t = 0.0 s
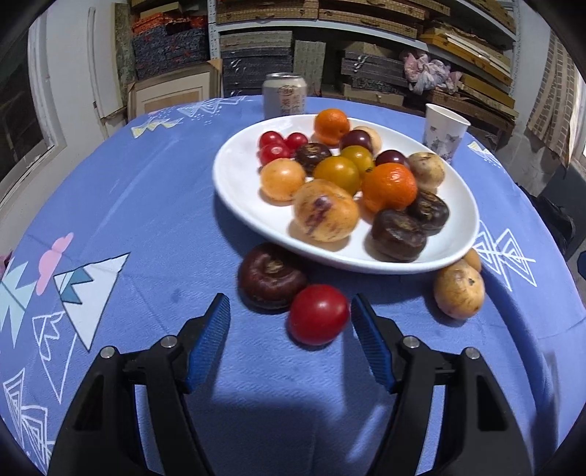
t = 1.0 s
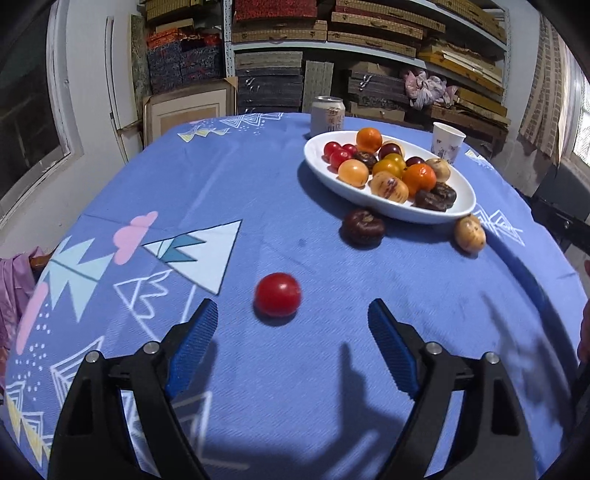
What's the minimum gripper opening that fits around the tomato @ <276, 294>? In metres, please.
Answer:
0.032
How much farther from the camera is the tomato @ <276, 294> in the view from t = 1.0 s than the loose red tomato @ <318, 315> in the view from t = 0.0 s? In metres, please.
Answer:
0.039
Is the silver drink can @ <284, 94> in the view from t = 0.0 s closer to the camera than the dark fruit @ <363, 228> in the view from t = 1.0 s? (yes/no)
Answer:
No.
